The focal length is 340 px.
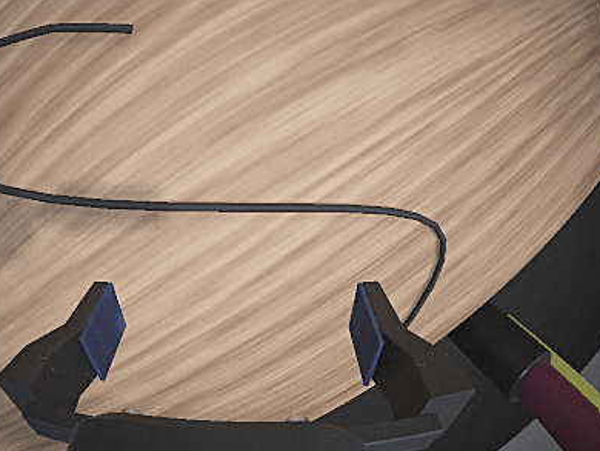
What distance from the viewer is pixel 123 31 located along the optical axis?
13.0 centimetres

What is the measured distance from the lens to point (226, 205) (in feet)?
0.585

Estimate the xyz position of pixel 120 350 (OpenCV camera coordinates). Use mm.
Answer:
(-117, 85, 195)

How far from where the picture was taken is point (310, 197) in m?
0.196

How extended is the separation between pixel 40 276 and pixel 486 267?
33.8cm

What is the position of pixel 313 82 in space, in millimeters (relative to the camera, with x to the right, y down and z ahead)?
(9, -76, 173)

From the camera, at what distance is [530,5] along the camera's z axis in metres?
0.196

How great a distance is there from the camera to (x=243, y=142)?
6.82 inches

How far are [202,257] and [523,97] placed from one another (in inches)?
10.55

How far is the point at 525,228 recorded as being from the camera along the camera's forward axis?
0.893 ft

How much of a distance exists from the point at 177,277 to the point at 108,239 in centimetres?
4.6

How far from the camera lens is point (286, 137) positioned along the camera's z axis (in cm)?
17.9

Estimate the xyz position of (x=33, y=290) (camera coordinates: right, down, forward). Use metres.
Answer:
(-0.163, 0.042, 0.163)

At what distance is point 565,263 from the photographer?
1.858 meters

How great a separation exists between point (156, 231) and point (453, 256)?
214 millimetres

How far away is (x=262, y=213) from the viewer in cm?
19.1
